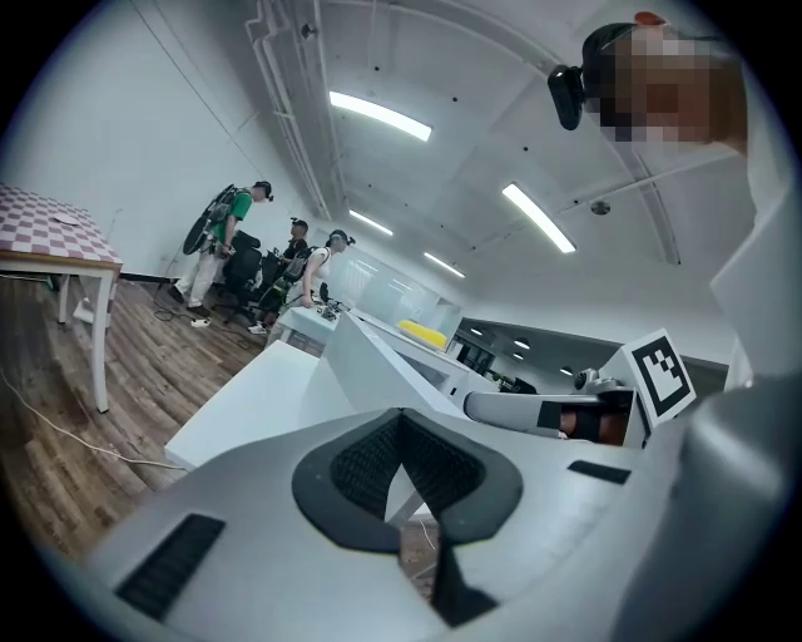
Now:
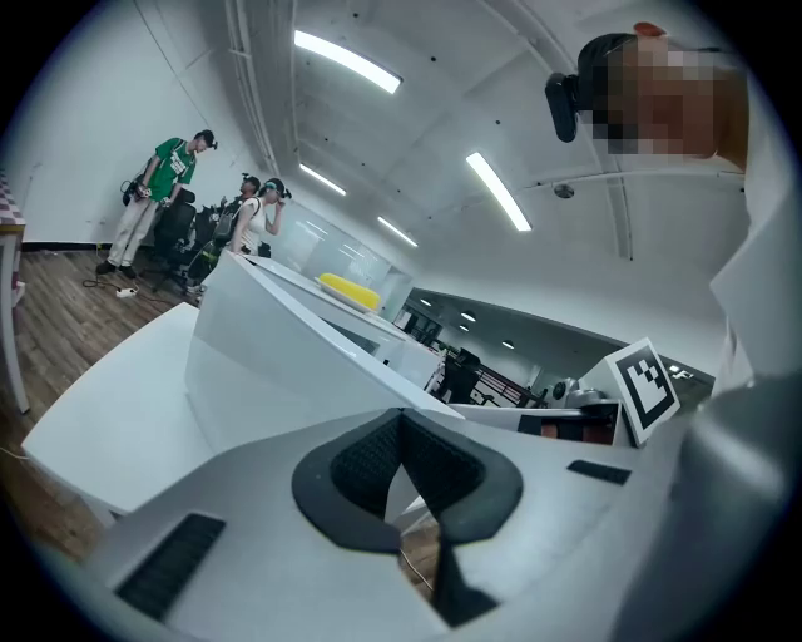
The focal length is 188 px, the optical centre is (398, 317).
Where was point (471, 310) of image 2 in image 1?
[524, 337]
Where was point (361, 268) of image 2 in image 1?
[411, 302]
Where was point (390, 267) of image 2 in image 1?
[439, 299]
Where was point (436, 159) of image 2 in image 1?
[474, 193]
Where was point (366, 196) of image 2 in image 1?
[411, 233]
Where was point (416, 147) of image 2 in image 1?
[453, 184]
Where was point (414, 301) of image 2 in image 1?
[464, 331]
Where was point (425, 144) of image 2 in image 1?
[461, 180]
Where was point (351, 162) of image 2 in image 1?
[395, 204]
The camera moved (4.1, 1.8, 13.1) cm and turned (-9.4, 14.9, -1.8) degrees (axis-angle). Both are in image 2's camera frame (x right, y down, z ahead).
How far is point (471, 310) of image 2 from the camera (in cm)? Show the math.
In image 1: (524, 337)
Lens distortion: too large to triangulate
Estimated depth ≈ 612.6 cm
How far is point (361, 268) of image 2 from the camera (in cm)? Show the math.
In image 1: (411, 302)
Lens distortion: small
Without the rotation = (411, 302) rotated by (9.4, -14.9, 1.8) degrees = (362, 269)
Shift in x = 362 - 361 = 1 px, too small to triangulate
Estimated depth ≈ 535.3 cm
